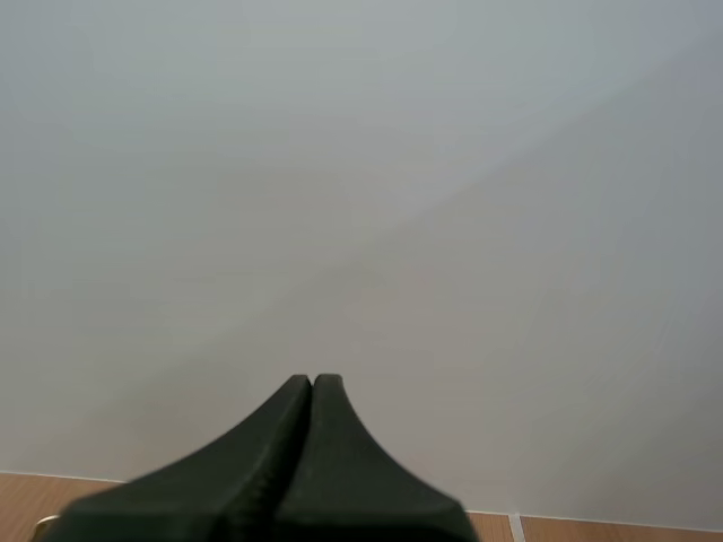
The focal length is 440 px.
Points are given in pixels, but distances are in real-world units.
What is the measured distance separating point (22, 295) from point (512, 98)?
0.414 m

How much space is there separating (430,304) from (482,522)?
0.917 feet

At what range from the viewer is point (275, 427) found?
0.081 m

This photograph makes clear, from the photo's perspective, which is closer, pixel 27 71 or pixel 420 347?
pixel 27 71

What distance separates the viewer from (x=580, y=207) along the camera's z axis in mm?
296

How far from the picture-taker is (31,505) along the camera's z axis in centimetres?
46.1

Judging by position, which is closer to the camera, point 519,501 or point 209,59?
point 209,59

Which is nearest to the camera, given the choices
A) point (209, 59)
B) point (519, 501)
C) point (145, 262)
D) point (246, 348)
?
point (209, 59)

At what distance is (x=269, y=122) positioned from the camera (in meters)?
0.281

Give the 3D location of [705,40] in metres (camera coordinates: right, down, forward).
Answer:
(0.191, -0.132, 0.243)

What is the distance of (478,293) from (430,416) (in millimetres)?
139

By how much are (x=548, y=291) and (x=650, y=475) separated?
0.830 ft

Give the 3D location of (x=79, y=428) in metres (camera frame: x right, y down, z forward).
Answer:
(-0.296, 0.159, 0.451)

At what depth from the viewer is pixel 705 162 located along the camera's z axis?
276 millimetres

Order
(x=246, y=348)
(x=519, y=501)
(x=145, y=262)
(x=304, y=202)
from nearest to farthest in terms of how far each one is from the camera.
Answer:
(x=304, y=202), (x=145, y=262), (x=246, y=348), (x=519, y=501)

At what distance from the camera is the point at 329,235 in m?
0.319

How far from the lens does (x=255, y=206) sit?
311 millimetres

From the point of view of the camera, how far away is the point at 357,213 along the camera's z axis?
12.18 inches

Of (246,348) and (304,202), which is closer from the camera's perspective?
(304,202)

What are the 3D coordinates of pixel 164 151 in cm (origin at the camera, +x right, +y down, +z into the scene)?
(-13.6, -8.4, 29.6)

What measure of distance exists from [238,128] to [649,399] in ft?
1.309

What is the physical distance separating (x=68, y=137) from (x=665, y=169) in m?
0.397

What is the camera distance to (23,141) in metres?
0.298
